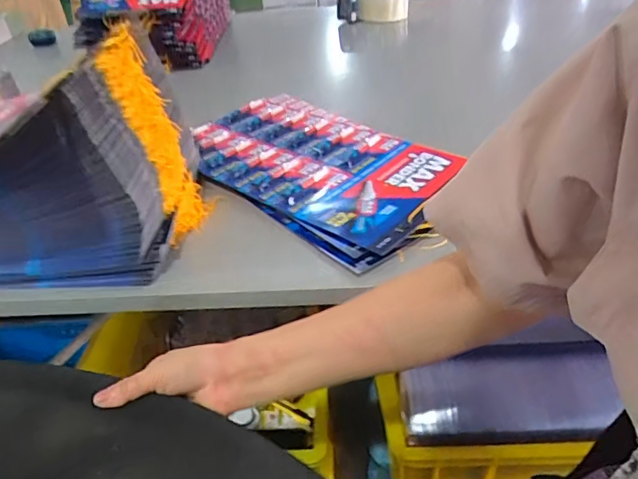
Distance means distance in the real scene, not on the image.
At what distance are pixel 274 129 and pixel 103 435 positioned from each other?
54.1 centimetres

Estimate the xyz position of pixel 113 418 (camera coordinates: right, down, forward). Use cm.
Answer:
(-17.0, 14.8, 41.9)

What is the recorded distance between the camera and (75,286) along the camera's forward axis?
558 millimetres

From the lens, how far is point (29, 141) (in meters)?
0.46

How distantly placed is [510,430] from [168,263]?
45.2 cm

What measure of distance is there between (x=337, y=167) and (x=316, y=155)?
4.6 cm

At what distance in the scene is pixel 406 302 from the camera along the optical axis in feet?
1.33

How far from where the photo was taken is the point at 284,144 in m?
0.77

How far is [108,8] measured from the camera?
113.7cm

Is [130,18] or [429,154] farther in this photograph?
[130,18]

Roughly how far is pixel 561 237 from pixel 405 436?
41.7 centimetres

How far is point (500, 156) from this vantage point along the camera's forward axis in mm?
322

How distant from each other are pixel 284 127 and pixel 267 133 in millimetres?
30

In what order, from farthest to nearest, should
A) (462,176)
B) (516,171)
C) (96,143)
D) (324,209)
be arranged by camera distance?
1. (324,209)
2. (96,143)
3. (462,176)
4. (516,171)

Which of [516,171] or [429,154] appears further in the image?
[429,154]

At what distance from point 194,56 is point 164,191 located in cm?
73.8

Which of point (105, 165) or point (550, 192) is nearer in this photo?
point (550, 192)

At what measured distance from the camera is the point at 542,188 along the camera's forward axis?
0.28 meters

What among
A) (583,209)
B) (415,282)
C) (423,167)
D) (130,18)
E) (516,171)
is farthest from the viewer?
(130,18)

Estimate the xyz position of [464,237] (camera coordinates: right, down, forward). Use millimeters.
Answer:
(101, -1, 348)

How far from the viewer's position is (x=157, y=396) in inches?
16.81

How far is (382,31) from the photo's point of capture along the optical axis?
4.739 ft

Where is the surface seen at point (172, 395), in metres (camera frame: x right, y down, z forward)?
(-0.124, 0.131, 0.427)
